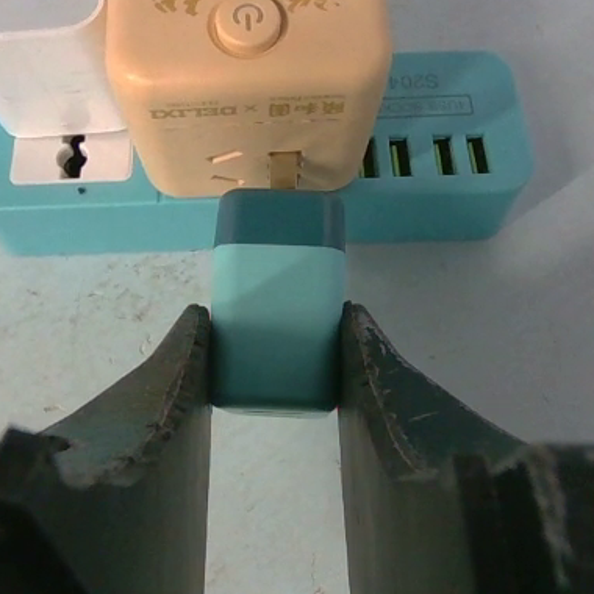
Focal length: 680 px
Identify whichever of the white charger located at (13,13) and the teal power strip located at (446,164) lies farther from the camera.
the teal power strip

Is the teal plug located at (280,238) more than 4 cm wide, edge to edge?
no

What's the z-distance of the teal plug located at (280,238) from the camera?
13.3 cm

